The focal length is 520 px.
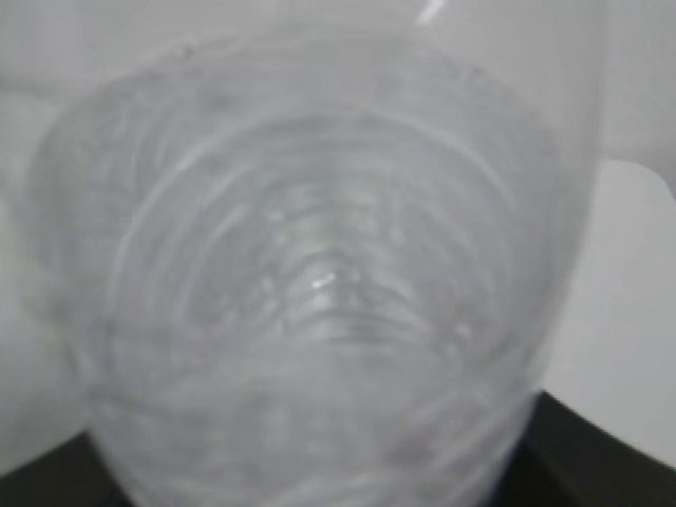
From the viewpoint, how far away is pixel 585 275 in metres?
0.381

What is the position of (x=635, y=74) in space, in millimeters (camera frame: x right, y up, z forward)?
(241, 131, 427)

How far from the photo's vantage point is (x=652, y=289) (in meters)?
0.374

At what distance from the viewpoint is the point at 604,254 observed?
39.7 cm

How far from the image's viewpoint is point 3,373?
0.302m

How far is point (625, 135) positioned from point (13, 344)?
0.503 m

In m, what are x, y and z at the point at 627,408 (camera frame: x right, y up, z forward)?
(0.169, -0.102, 0.307)

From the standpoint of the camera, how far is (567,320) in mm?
351

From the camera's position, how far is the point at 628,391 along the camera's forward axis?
31.5 cm

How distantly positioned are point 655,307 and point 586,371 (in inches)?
3.28

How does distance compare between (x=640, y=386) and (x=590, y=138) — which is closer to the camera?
(x=640, y=386)

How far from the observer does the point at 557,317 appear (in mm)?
351

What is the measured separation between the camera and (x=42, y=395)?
29.4cm

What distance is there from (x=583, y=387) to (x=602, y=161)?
9.75 inches

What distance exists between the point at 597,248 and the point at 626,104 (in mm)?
139

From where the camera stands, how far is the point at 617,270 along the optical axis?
0.385 metres

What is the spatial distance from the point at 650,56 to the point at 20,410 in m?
0.501

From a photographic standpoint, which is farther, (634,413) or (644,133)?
(644,133)

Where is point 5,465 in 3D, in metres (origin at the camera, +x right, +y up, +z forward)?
(-0.171, -0.118, 0.266)

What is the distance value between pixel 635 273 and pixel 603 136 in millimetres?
146
